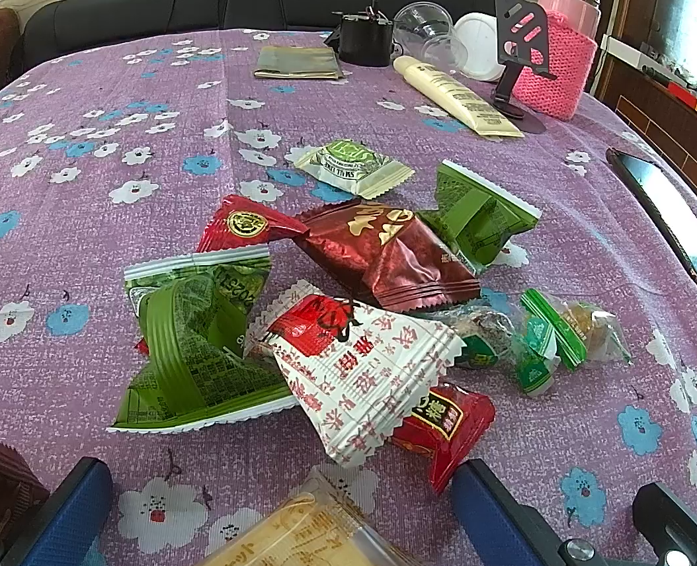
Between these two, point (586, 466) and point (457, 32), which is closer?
point (586, 466)

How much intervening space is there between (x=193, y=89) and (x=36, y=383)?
29.5cm

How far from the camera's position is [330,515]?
91mm

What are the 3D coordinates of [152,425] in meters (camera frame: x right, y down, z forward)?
(-0.050, 0.036, 0.091)

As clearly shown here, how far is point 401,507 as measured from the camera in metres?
0.103

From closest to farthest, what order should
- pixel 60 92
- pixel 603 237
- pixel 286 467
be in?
pixel 286 467 < pixel 603 237 < pixel 60 92

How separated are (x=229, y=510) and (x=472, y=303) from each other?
0.366 ft

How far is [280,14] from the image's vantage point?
110.3 centimetres

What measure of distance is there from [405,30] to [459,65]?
0.071m

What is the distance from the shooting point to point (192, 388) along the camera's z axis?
9.4 cm

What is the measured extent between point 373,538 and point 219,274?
0.285 feet

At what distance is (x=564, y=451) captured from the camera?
0.122 m

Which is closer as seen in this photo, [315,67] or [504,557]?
[504,557]

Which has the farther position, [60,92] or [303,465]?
[60,92]

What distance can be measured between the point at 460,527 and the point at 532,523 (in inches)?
1.33

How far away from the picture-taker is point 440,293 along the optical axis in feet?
0.468

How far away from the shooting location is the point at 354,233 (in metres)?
0.146

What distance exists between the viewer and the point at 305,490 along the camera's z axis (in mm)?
103

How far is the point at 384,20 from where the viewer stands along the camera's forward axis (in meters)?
0.387

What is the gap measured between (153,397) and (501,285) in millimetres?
148

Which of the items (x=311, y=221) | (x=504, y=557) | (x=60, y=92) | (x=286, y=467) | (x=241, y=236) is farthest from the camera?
(x=60, y=92)

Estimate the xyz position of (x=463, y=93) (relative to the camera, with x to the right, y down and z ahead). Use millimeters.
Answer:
(102, -164, 314)

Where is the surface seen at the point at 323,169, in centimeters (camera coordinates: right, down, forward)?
(-1.2, -6.1, 21.2)
